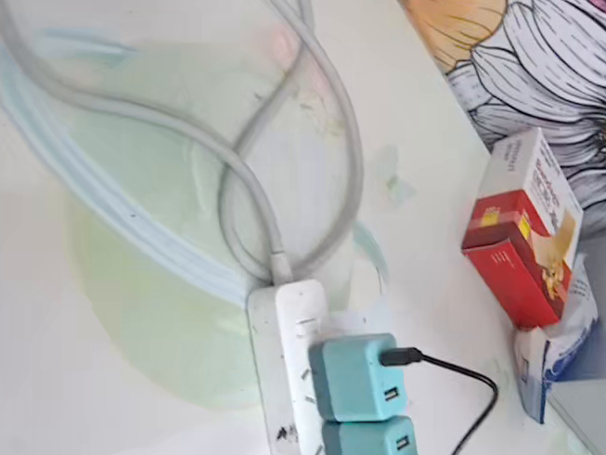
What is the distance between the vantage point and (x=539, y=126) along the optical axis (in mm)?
587

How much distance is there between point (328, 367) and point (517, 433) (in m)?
0.288

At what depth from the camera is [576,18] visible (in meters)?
0.503

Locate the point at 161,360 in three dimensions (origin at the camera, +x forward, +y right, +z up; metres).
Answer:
(0.312, -0.070, -0.063)

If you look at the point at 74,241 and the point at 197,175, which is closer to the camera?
the point at 74,241

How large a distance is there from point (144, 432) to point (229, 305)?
0.080m

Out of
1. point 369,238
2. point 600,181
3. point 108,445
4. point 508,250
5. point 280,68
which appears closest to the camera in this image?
point 108,445

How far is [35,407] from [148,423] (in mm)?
54

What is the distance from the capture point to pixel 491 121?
0.606 meters

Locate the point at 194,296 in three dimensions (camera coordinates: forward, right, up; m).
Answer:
(0.334, -0.057, -0.035)

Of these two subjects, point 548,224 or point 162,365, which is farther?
point 548,224

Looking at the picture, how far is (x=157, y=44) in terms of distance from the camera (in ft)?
1.147

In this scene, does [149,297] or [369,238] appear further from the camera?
[369,238]

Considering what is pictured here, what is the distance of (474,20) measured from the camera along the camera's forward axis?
0.545m

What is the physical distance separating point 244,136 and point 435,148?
204mm

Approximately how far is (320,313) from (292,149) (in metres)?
0.105

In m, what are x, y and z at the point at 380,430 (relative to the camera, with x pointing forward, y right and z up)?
(0.315, 0.040, -0.099)

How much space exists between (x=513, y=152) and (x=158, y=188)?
0.360 metres

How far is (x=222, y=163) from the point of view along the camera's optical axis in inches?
14.31

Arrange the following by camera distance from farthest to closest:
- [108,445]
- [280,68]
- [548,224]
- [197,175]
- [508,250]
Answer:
[548,224]
[508,250]
[280,68]
[197,175]
[108,445]

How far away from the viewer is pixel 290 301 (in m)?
0.346

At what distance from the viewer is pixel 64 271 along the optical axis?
289 mm

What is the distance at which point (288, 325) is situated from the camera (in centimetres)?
34.1
